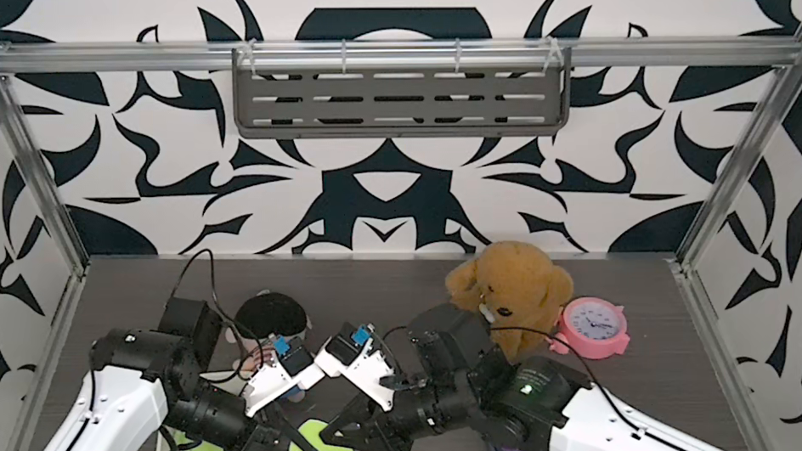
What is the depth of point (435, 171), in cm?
114.9
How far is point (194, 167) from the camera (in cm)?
111.1
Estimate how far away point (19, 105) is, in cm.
101.8
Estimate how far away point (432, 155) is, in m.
1.109
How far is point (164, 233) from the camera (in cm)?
122.5
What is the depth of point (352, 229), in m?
1.228
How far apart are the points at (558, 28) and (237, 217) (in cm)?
62.4
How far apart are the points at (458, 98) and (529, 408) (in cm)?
64.7
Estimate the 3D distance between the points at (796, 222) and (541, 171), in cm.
39.7
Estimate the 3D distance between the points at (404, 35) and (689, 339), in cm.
70.5
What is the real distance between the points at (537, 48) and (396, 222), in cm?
39.1
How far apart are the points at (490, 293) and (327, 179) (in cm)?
37.0
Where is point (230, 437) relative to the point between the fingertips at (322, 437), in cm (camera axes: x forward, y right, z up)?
-5.3, -9.2, 0.9
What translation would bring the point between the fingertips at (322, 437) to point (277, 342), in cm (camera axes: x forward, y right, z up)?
-4.7, -4.4, 10.8
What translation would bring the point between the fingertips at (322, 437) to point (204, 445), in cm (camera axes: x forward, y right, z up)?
-3.1, -12.4, -0.3
